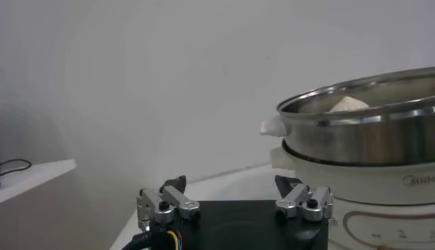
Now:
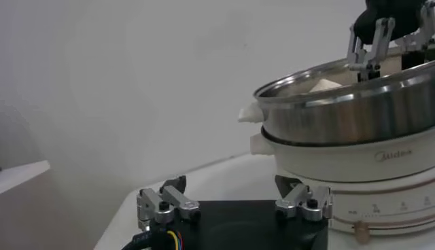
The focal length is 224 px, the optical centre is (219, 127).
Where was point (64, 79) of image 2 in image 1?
[93, 84]
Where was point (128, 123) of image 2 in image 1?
[149, 129]
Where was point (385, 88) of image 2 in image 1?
[415, 112]
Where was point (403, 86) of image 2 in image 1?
[434, 111]
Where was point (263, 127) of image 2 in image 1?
[284, 141]
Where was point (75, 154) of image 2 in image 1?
[98, 155]
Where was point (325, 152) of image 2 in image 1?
[348, 172]
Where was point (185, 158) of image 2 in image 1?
[201, 166]
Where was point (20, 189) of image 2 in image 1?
[45, 185]
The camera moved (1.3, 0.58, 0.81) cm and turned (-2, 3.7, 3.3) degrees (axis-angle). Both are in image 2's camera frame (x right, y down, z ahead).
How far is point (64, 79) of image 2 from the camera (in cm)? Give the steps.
In image 1: (93, 84)
Lens distortion: small
Without the rotation = (93, 84) rotated by (2, -3.7, -3.3) degrees = (70, 82)
Parallax in x = 70 - 64 = 6 px, too small to triangulate
Depth ~ 66.1 cm
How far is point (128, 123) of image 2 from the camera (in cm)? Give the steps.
In image 1: (149, 129)
Lens distortion: small
Without the rotation = (149, 129) rotated by (2, -3.7, -3.3) degrees = (133, 126)
Parallax in x = 133 - 128 = 5 px, too small to triangulate
Depth ~ 70.0 cm
